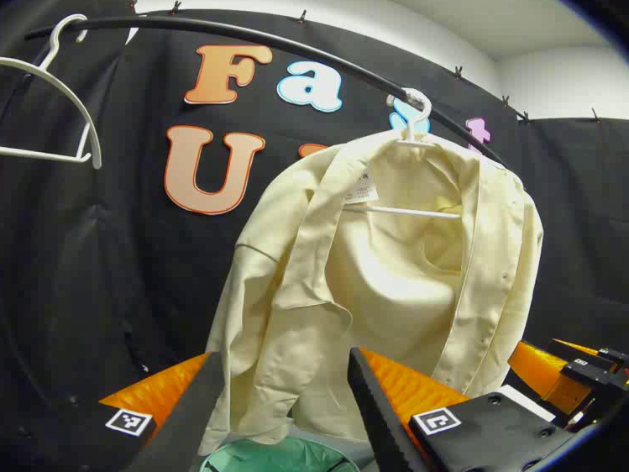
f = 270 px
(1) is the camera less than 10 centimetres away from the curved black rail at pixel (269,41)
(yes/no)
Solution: no
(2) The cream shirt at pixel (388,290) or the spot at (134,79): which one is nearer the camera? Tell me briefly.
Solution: Closer: the cream shirt at pixel (388,290)
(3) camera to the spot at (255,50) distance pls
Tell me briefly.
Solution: About 72.1 centimetres from the camera.
